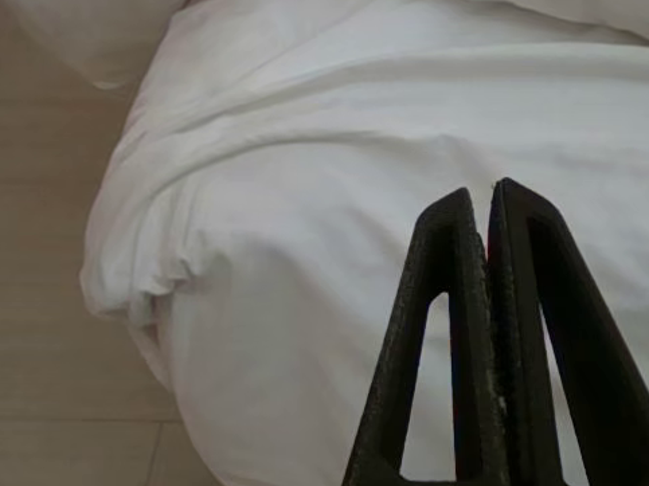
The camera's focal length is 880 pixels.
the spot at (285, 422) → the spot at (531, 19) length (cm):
22.8
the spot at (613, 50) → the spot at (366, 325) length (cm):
16.2
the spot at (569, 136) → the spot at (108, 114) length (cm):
105.9
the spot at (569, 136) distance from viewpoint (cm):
37.3
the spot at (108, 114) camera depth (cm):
133.4
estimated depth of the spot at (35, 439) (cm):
97.8
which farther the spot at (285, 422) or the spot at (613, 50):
spot at (285, 422)
